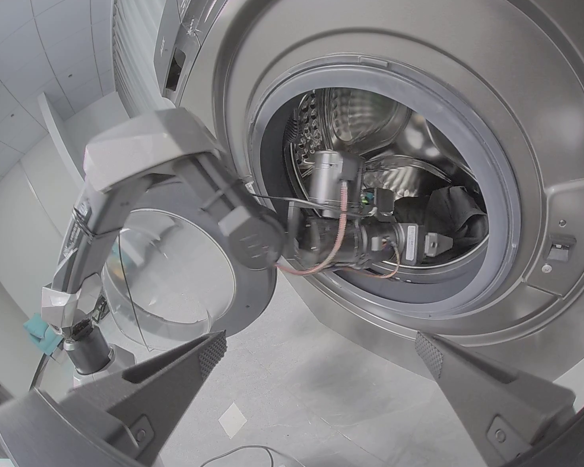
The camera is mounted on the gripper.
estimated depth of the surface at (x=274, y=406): 50 centimetres
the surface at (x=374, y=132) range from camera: 41 centimetres
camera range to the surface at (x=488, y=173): 9 centimetres
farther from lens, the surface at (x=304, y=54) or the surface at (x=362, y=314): The surface at (x=362, y=314)
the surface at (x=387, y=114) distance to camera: 35 centimetres
